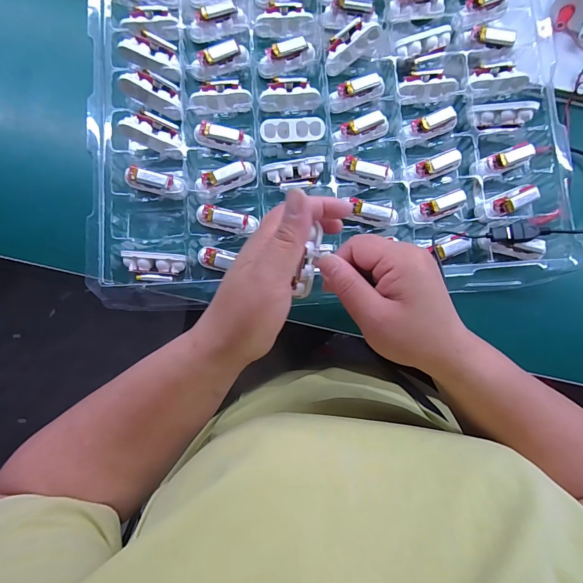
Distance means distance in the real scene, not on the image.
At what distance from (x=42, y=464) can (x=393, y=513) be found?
23.2 centimetres

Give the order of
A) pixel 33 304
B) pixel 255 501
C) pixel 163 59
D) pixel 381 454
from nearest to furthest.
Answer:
pixel 255 501 < pixel 381 454 < pixel 163 59 < pixel 33 304

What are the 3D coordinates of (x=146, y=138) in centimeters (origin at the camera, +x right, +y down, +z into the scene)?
(-14.2, -15.0, 34.6)

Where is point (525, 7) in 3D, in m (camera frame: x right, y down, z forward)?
(0.235, -0.285, 0.355)

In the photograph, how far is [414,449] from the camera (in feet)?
0.780

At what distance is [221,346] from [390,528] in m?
0.137

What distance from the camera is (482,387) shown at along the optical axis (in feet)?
0.817

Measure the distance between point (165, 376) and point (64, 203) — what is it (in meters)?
0.256

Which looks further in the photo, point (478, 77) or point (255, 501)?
point (478, 77)

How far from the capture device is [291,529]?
181 millimetres

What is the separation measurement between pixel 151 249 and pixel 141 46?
0.206 m

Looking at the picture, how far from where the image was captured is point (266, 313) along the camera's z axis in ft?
0.692

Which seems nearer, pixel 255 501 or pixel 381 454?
pixel 255 501

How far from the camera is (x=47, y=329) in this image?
1034 mm

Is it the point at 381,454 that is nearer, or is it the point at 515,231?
the point at 381,454

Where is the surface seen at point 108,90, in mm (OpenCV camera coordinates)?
(-179, -196, 345)

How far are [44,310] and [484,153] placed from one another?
1.146 m

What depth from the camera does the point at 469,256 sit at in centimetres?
36.1

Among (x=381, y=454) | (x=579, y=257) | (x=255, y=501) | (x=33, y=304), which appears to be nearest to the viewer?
(x=255, y=501)

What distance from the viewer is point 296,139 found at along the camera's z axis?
0.357 metres

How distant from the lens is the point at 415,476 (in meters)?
0.220

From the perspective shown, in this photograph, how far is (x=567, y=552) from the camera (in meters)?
0.183

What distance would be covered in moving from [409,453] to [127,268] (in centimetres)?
29.0
